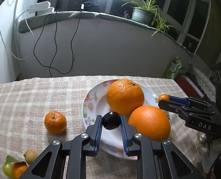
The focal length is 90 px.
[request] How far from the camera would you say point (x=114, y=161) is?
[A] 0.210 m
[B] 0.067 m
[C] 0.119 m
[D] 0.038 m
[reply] [C] 0.119 m
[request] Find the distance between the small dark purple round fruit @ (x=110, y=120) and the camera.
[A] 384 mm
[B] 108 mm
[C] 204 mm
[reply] [B] 108 mm
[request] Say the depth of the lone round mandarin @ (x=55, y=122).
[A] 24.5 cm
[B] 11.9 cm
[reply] [B] 11.9 cm
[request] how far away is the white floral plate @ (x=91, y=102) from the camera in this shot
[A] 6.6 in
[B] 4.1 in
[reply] [A] 6.6 in
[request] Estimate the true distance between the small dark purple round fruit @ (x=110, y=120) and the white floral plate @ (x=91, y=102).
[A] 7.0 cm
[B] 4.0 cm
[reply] [A] 7.0 cm
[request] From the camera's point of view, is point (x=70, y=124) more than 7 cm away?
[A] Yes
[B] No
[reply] [A] Yes
